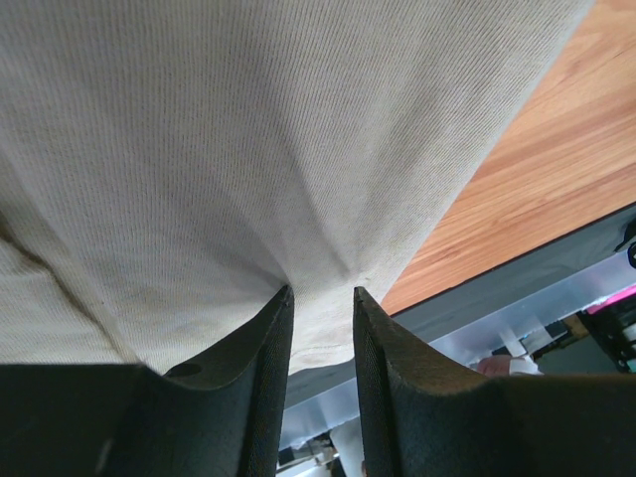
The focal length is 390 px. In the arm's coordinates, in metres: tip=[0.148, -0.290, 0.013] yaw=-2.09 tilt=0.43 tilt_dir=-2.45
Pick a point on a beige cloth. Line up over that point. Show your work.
Beige cloth: pixel (206, 154)
Going straight down, the gripper lands at: (317, 284)
Error right in the picture ≈ -0.023 m
Error up in the picture ≈ 0.079 m
Picture right, in the arm's axes = (cos(yaw), sin(yaw)) = (cos(-2.09), sin(-2.09)) = (-0.496, -0.868)
Picture up, in the arm's axes = (-sin(yaw), cos(yaw)) = (0.868, -0.496)
Move = error right × picture right + error up × picture up = -0.023 × (-0.496, -0.868) + 0.079 × (0.868, -0.496) = (0.080, -0.019) m
Goal = tip + move = (0.148, -0.290) + (0.080, -0.019) = (0.228, -0.309) m
Distance to move = √(0.080² + (-0.019)²) = 0.082 m
Already lined up (within 0.02 m)? 0.082 ≥ 0.02, so no
